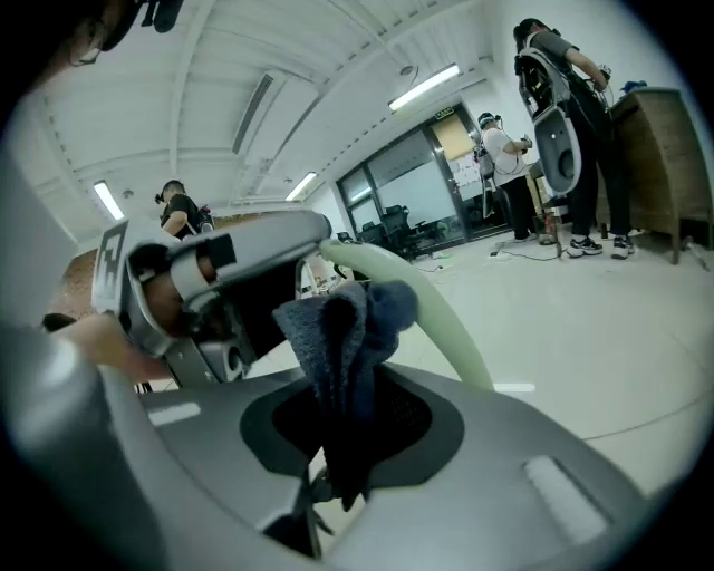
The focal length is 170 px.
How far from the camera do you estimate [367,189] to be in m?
3.742

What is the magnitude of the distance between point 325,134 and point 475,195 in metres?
2.977

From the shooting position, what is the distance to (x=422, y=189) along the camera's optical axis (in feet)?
9.816

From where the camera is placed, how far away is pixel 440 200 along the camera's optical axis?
2855mm

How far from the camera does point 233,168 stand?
236.5 cm

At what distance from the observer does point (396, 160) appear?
3.089 m

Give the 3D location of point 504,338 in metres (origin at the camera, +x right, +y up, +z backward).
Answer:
(0.452, -0.178, -0.409)

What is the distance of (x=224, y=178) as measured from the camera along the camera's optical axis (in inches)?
97.31

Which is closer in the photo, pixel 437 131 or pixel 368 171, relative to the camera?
pixel 437 131

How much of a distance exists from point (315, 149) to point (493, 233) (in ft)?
12.366

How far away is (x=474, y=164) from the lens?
2.233 metres

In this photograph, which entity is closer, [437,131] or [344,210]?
[437,131]

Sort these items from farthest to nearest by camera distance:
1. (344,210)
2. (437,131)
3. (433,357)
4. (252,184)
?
1. (344,210)
2. (252,184)
3. (437,131)
4. (433,357)

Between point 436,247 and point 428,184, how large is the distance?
1.241 meters

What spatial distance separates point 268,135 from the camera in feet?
6.163

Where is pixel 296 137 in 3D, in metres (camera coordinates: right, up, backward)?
(-1.096, 2.540, -2.357)

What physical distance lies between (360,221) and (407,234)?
178.0cm
